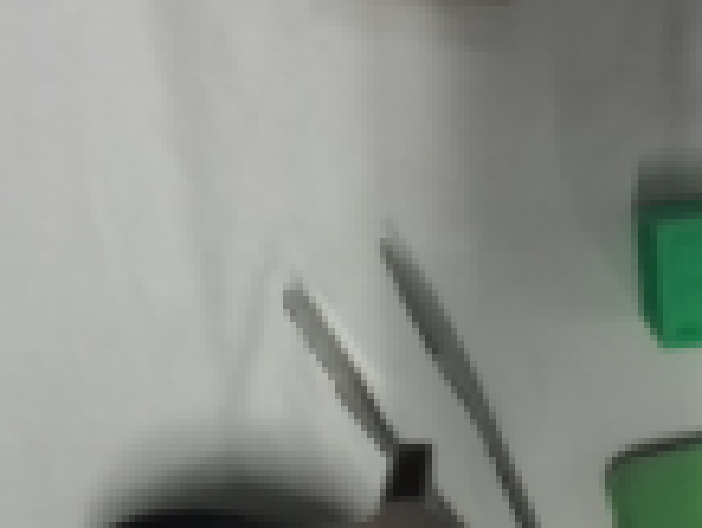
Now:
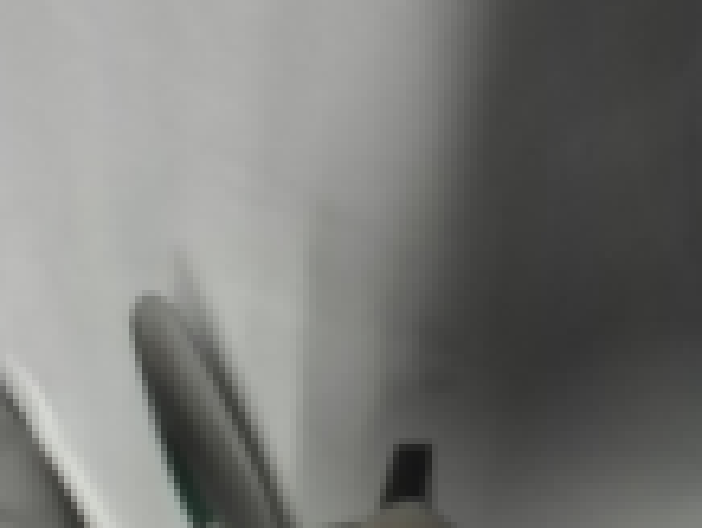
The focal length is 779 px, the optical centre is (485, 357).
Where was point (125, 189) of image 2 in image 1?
[360, 194]
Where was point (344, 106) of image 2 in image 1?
[459, 136]
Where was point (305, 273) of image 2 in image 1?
[450, 220]
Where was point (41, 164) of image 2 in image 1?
[320, 188]
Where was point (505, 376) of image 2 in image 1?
[555, 256]
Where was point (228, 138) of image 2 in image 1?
[406, 161]
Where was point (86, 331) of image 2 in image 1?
[348, 266]
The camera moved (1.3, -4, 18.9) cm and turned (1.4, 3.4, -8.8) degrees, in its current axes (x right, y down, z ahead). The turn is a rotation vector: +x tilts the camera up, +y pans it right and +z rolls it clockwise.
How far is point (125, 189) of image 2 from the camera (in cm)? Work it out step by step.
Same point in image 1: (360, 194)
Lens distortion: small
Without the rotation = (360, 194) rotated by (-1.4, -3.4, 8.8) degrees = (338, 191)
Shift in x = 338 - 125 = 213 px
Pixels from centre = 338 - 485 = -147 px
Depth = (focal length * move right - pixels from centre * move ahead) / shift = (779 * 1.3 - (-147) * 18.9) / 213 = (1012.7 - (-2778.3)) / 213 = 3791 / 213 = 17.8 cm
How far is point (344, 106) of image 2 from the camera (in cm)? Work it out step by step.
Same point in image 1: (459, 136)
Lens distortion: small
Without the rotation = (459, 136) rotated by (-1.4, -3.4, 8.8) degrees = (446, 151)
Shift in x = 446 - 344 = 102 px
Pixels from centre = 446 - 485 = -39 px
Depth = (focal length * move right - pixels from centre * move ahead) / shift = (779 * 1.3 - (-39) * 18.9) / 102 = (1012.7 - (-737.1)) / 102 = 1749.8 / 102 = 17.2 cm
